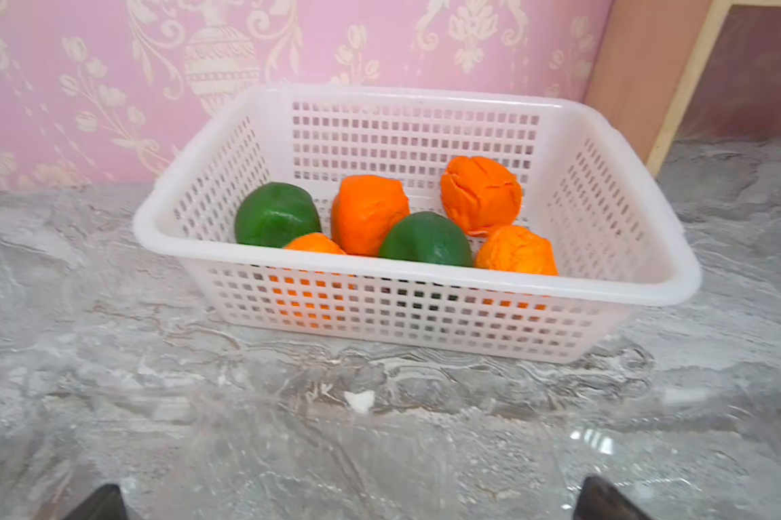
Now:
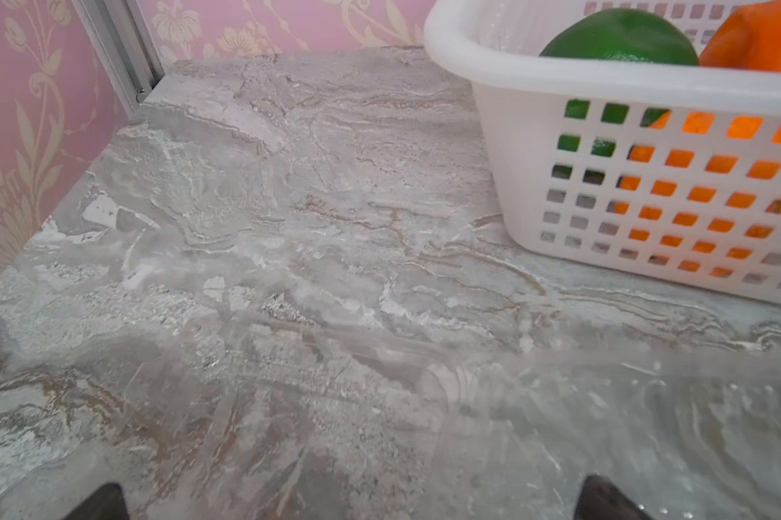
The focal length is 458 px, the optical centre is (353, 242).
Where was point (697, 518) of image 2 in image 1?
[284, 451]
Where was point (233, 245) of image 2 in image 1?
[34, 343]
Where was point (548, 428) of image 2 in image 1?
[222, 423]
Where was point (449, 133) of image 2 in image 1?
hidden
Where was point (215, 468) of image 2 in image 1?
[12, 486]
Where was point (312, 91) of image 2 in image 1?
[110, 217]
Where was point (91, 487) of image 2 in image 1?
out of view
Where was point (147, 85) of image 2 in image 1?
out of view
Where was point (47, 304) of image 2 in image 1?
out of view
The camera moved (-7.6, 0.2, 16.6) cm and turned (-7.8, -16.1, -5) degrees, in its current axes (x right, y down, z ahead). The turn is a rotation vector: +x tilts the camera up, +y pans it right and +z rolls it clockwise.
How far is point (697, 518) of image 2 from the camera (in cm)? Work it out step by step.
In image 1: (284, 451)
Lens distortion: small, but non-square pixels can throw off triangulation
Estimated depth ≈ 14.3 cm
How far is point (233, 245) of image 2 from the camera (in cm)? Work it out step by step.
In image 1: (34, 343)
Lens distortion: small
Corrected for the turn = (34, 343) rotated by (7.8, 16.1, 5) degrees = (197, 251)
Shift in x = 197 - 233 = -36 px
Pixels from centre = 197 - 353 = -156 px
Depth = (focal length * move right - pixels from centre * move ahead) / shift = (458 * (-7.6) - (-156) * 16.6) / (-36) = (-3480.8 - (-2589.6)) / (-36) = -891.2 / (-36) = 24.8 cm
